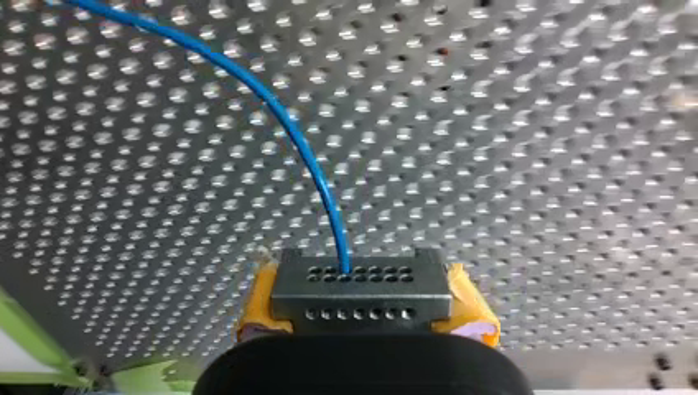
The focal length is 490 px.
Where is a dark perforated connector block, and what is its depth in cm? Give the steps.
Position in the image: (390, 297)
Endpoints: (272, 292), (448, 289)
Size in the image = sqrt((448 - 272)^2 + (292 - 289)^2) = 176 px
Real size: about 4.0 cm
Depth = focal length * real size / size in the image = 490 * 4.0 / 176 = 11.1 cm
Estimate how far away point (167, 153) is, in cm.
30.1
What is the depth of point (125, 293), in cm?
40.5
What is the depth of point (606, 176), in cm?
27.6
